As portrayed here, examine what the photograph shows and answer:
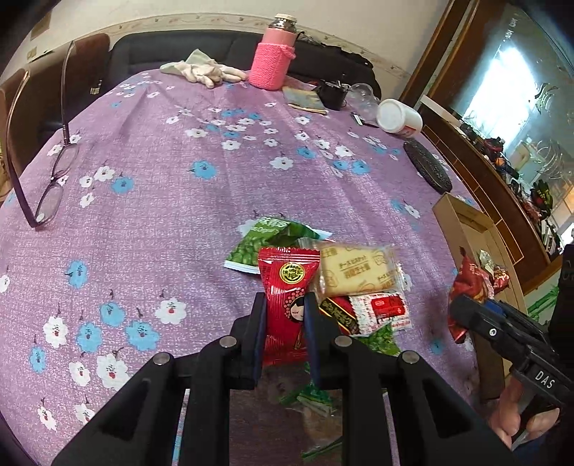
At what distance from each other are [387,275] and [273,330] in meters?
0.104

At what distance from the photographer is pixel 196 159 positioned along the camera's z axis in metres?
0.205

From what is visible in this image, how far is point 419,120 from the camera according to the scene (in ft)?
1.357

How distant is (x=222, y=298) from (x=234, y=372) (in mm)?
75

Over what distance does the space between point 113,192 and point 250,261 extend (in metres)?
0.147

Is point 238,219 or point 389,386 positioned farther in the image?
point 238,219

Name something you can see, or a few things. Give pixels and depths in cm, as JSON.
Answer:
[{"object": "yellow biscuit packet", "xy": [355, 268], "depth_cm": 15.0}, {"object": "black case", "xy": [426, 166], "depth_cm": 34.7}, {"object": "bright red snack packet", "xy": [288, 279], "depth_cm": 11.7}, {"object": "tipped white jar", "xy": [398, 116], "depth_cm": 39.3}, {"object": "green pea packet", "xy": [265, 240], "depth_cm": 13.5}, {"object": "pink-sleeved flask", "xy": [272, 61], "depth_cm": 34.0}]

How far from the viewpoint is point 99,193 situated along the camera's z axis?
5.80 inches

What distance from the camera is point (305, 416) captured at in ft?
0.321

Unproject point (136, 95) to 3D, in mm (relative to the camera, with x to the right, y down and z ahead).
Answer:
(-263, -258, 259)

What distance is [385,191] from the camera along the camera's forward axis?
0.805 ft

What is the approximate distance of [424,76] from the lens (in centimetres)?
100.8

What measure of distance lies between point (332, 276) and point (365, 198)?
143mm

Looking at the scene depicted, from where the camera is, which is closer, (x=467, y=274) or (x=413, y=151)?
(x=467, y=274)

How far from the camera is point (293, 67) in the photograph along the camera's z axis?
3.421ft

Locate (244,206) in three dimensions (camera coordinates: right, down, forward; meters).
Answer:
(-0.036, -0.031, 0.189)

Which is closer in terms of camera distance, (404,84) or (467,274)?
(467,274)

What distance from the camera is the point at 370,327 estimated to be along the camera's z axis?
137 millimetres
